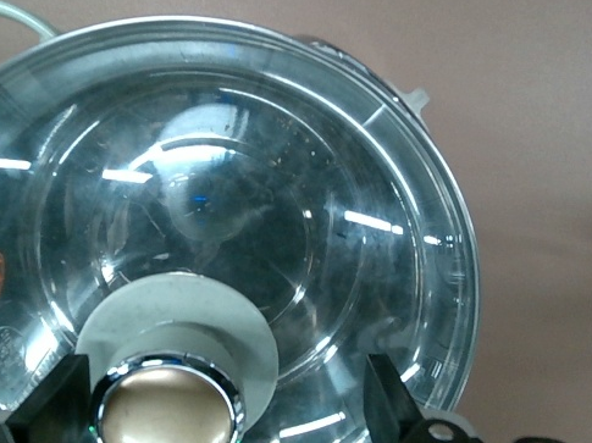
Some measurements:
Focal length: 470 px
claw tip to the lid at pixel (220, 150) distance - 3.1 in
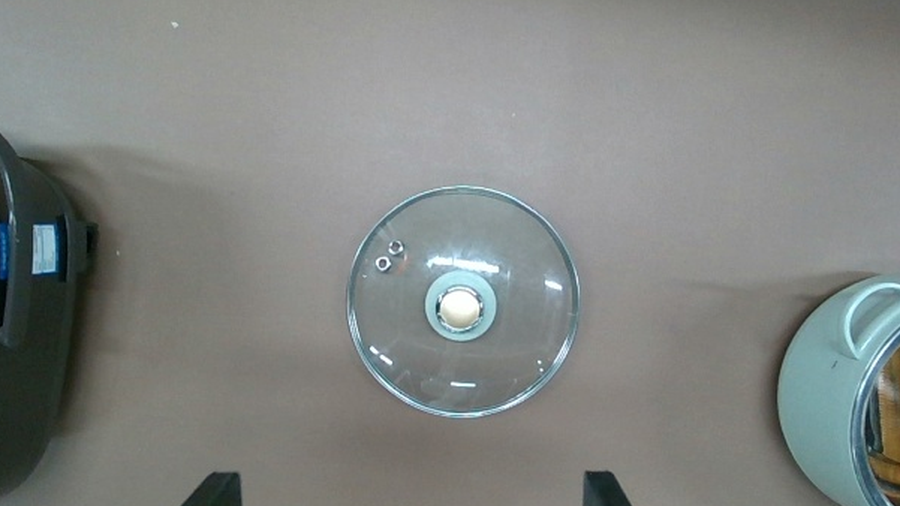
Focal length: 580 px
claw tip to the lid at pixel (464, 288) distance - 16.9 in
